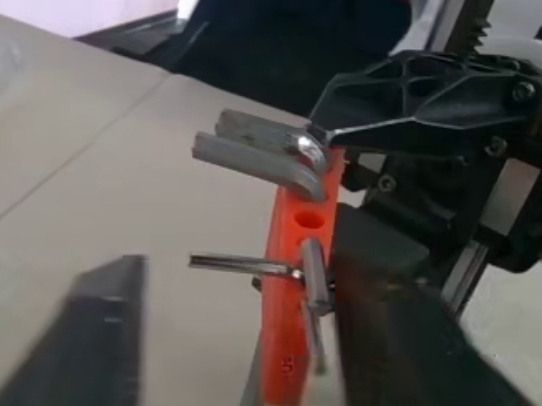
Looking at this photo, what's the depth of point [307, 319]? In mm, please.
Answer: Roughly 96 mm.
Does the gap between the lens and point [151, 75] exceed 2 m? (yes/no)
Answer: no
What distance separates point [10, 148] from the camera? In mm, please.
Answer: The depth is 464 mm.
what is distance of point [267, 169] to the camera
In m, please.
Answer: About 0.112 m.
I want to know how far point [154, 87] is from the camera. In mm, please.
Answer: It's 675 mm away.
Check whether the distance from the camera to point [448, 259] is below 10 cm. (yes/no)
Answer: no
